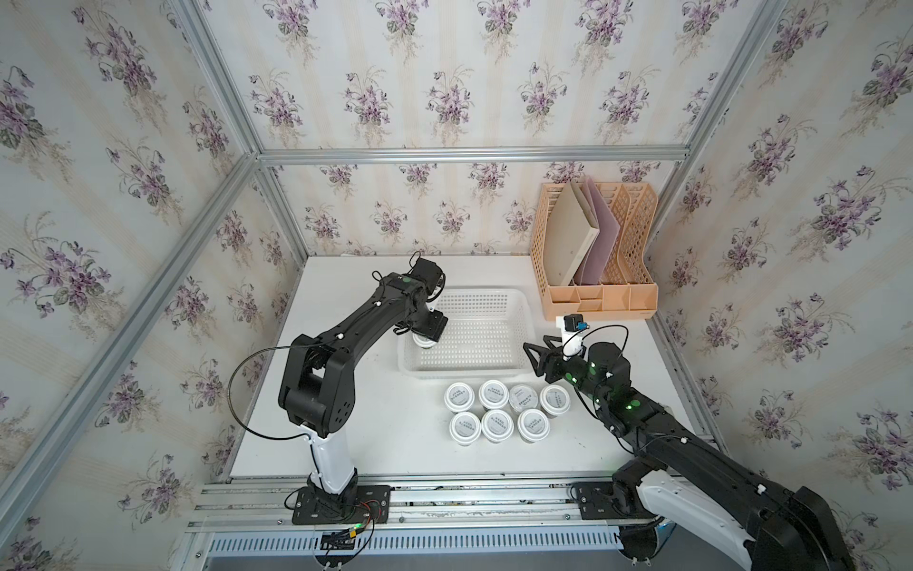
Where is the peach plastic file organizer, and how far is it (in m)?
(588, 241), 0.901 m
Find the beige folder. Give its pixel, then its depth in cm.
(570, 220), 99.4 cm
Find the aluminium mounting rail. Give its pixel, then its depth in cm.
(649, 507), 62.2 cm
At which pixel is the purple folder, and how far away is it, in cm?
(590, 268), 105.4 cm
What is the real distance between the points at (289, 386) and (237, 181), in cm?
61.1
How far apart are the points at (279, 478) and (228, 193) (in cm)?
67.5
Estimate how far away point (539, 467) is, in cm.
80.1
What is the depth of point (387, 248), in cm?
123.8
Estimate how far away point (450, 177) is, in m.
1.06
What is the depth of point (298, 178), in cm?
105.2
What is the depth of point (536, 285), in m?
1.15
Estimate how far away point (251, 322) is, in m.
0.97
